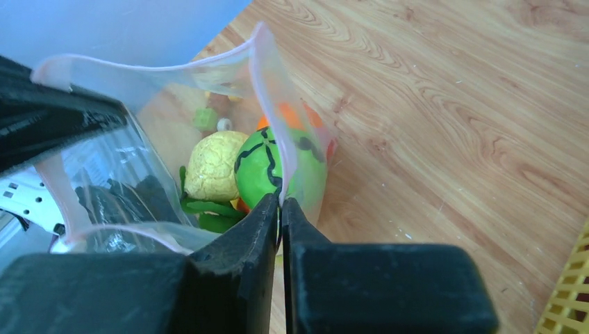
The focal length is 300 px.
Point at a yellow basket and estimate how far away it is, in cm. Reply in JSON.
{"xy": [565, 316], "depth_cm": 23.4}
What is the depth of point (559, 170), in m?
0.325
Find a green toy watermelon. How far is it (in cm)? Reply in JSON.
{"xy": [258, 165], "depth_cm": 22.5}
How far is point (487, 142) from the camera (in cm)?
36.0
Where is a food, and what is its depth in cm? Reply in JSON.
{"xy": [209, 184], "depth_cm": 24.6}
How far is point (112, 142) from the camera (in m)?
0.202
